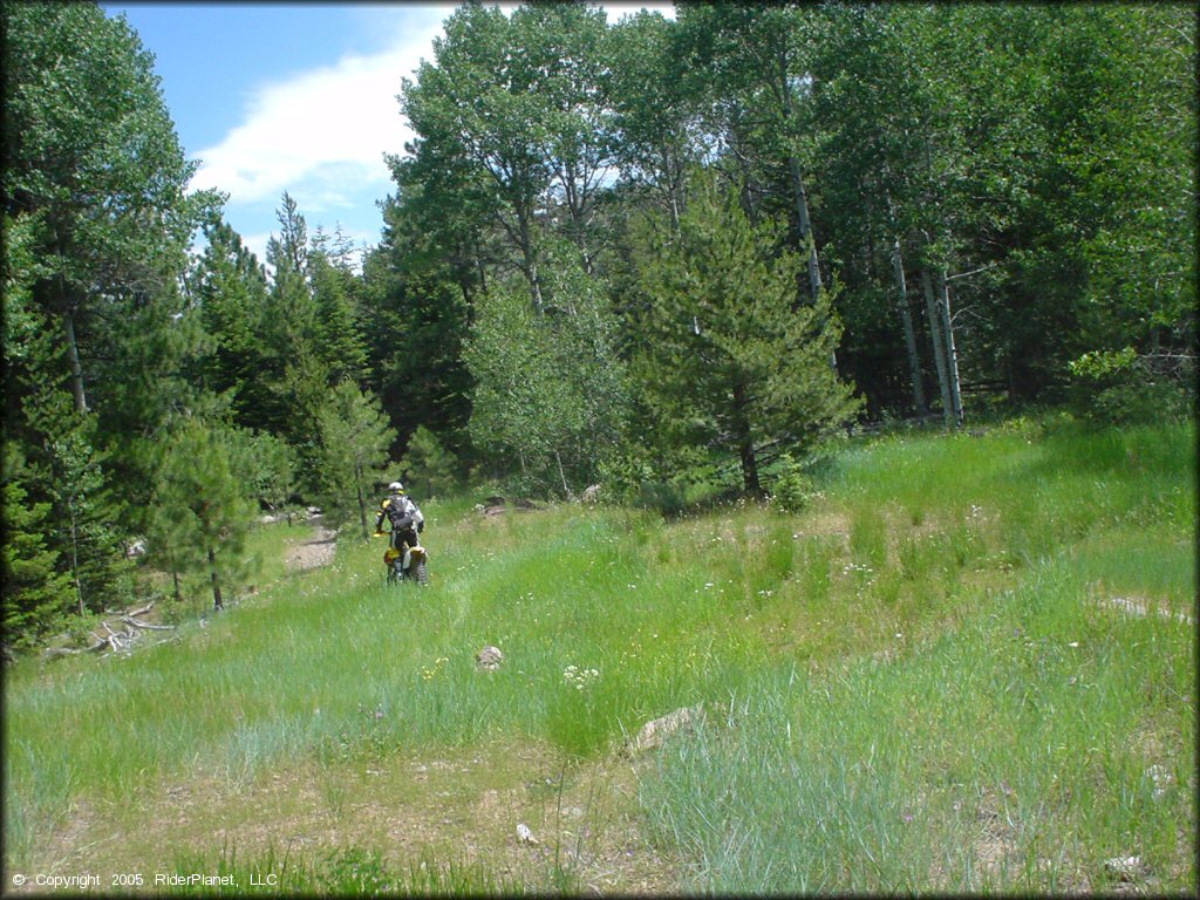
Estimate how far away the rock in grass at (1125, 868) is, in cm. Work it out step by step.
Opposite edges: (1105, 868), (1144, 868)
Physical size ≈ 16.5 cm
Apparent size = 1144 - 1105 = 39 px
Focal length ≈ 800 px
Distance = focal length × physical size / apparent size = 800 × 16.5 / 39 = 338.5 cm
